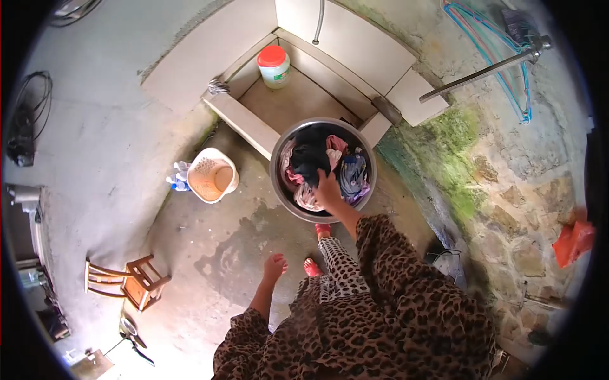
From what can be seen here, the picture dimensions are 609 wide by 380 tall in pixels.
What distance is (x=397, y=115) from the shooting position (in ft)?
2.95

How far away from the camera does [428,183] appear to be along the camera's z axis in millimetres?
1260

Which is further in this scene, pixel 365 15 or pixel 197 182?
pixel 197 182

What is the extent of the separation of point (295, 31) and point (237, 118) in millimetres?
626

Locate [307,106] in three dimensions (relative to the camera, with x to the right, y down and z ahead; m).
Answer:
(0.024, -0.445, 1.142)

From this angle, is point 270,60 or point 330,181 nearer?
point 330,181

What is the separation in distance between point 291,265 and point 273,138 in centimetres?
83.3

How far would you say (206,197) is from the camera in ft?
3.28

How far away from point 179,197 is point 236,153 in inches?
22.12

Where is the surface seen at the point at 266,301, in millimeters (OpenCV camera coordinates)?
(-102, 342, 458)

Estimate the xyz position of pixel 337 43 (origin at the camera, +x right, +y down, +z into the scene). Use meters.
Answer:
(0.173, -0.679, 0.797)

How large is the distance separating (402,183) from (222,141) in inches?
52.49

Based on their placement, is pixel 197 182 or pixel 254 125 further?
pixel 197 182

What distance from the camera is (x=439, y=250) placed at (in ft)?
4.05

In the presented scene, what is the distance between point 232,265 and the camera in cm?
123.2

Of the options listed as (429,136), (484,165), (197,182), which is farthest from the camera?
(197,182)

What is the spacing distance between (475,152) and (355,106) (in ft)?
2.42

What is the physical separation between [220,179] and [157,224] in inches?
29.51

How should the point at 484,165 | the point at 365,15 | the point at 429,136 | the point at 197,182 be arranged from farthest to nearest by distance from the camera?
the point at 197,182
the point at 429,136
the point at 484,165
the point at 365,15

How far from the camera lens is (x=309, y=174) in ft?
2.08

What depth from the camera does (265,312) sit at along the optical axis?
425 millimetres

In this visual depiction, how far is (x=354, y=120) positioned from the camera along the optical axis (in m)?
1.16

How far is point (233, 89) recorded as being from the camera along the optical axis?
1007mm
